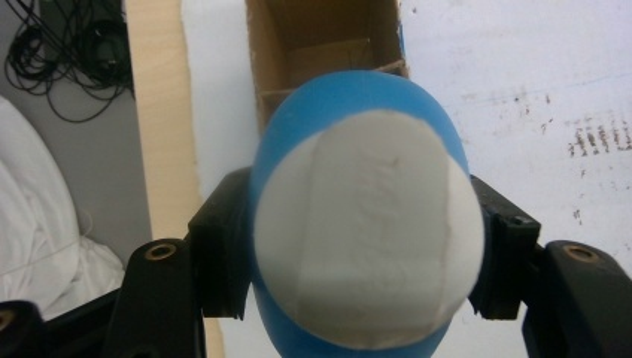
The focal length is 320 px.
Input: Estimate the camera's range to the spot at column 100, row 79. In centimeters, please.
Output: Roughly 109.1 centimeters from the viewpoint.
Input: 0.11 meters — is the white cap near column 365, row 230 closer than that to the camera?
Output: Yes
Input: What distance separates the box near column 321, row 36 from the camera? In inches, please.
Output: Roughly 13.9 inches from the viewpoint.
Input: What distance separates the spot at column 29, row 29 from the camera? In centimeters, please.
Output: It's 116.4 centimeters away.
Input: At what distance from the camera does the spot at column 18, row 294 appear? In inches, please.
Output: It's 41.3 inches away.
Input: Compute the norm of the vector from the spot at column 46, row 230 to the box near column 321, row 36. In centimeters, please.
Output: Best guess: 122.7 centimeters.
